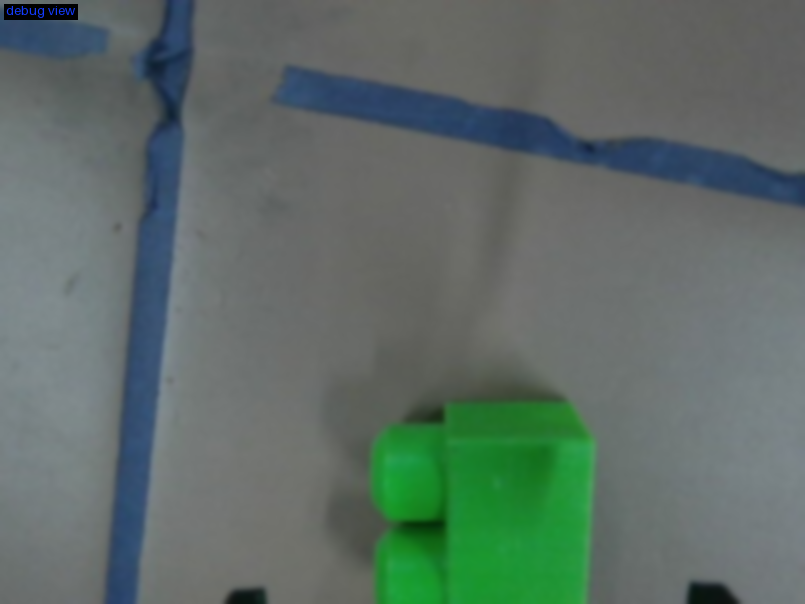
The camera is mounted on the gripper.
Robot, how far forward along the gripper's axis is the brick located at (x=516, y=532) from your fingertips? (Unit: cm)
1.9
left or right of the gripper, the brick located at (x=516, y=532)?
right
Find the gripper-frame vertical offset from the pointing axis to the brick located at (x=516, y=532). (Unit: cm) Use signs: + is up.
0.9
